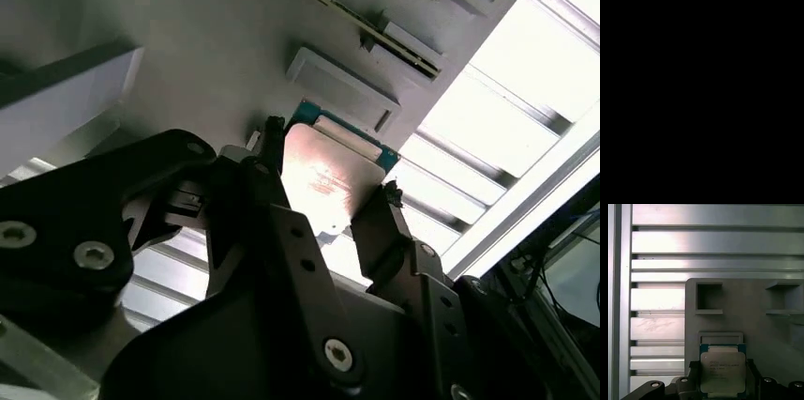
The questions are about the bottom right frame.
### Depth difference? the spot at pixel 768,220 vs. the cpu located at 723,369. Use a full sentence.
Relative to the camera, the spot at pixel 768,220 is deeper than the cpu located at 723,369 by 7.8 centimetres.

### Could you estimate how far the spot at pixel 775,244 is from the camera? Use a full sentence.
Looking through the camera, the spot at pixel 775,244 is about 22.7 centimetres away.

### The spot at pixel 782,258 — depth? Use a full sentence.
Along the camera's viewing axis, the spot at pixel 782,258 is 22.6 centimetres out.

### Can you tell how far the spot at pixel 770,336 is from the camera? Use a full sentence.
The estimated depth of the spot at pixel 770,336 from the camera is 21.4 centimetres.

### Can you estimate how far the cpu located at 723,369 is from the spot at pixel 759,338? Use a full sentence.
The actual distance between the spot at pixel 759,338 and the cpu located at 723,369 is close to 8.6 centimetres.

